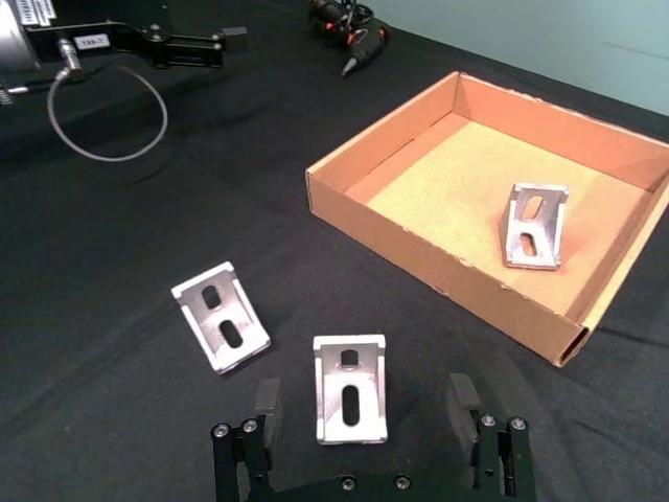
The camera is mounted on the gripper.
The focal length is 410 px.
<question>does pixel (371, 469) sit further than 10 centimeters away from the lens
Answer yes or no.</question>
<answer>Yes</answer>
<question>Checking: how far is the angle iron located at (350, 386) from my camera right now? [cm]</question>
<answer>Roughly 22.2 centimeters from the viewpoint.</answer>
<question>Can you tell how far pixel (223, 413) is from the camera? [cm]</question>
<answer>Approximately 22.0 centimeters.</answer>
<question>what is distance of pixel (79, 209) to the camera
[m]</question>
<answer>Maybe 0.329 meters.</answer>
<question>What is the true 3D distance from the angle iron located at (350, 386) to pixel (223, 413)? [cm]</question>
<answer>Roughly 7.0 centimeters.</answer>
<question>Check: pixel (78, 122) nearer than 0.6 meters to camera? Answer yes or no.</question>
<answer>Yes</answer>
